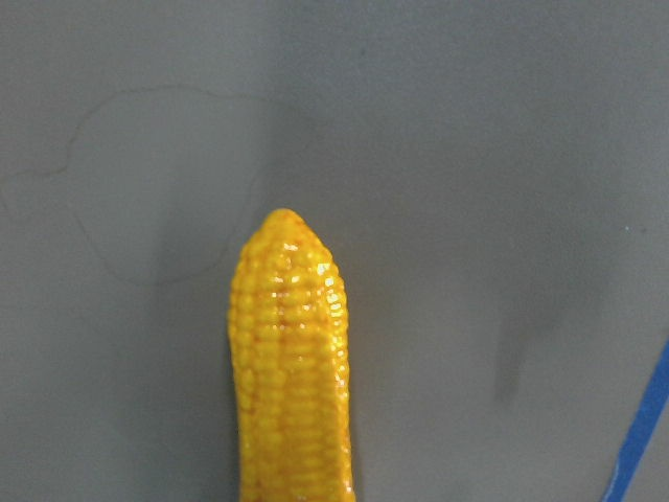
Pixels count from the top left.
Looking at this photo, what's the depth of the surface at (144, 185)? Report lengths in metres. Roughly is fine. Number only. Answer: 0.16
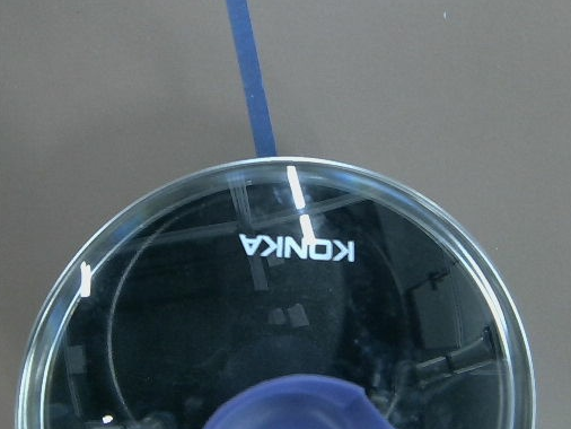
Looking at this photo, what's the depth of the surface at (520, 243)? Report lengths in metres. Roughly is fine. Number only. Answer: 0.28
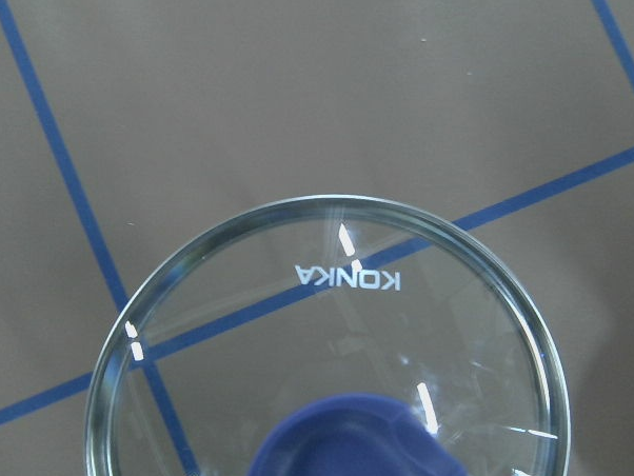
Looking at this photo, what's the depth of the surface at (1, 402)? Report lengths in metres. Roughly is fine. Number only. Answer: 0.34
